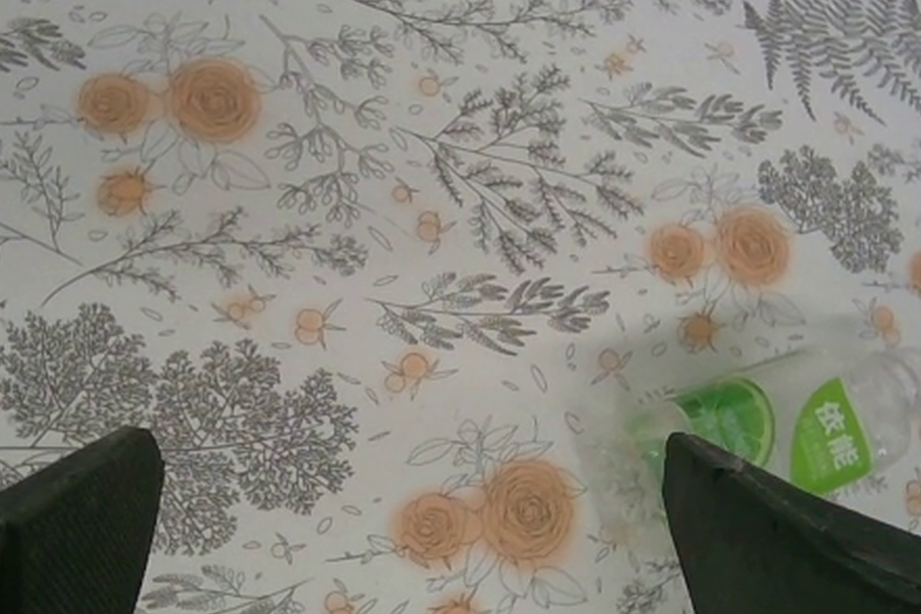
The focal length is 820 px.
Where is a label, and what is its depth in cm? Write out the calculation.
Position in the image: (830, 452)
Endpoints: (805, 406), (841, 487)
Size in pixels = √((841 − 805)² + (487 − 406)²) = 89 px
Physical size ≈ 3.5 cm
Depth = focal length × physical size ÷ size in pixels = 820 × 3.5 ÷ 89 = 32.2 cm
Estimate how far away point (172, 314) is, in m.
0.331
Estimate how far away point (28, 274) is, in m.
0.321
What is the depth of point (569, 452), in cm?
35.6
